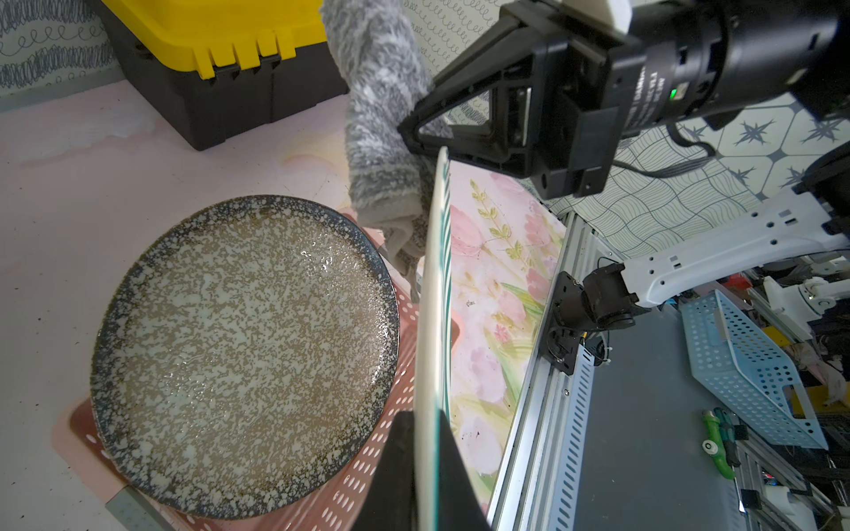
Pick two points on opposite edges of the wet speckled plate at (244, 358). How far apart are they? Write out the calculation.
Actual span ≈ 26.3 cm
Opposite edges: (110, 302), (383, 409)
Span in pixels = √((383 − 110)² + (409 − 302)²) = 293 px
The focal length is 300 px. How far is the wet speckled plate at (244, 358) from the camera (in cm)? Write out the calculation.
Distance from the camera = focal length × actual span ÷ span in pixels = 300 × 26.3 ÷ 293 = 26.9 cm
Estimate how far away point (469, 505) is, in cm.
6.0
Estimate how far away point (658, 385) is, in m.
0.586
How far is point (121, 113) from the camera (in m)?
0.382
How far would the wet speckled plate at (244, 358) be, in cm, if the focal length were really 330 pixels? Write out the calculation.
Distance from the camera = focal length × actual span ÷ span in pixels = 330 × 26.3 ÷ 293 = 29.6 cm
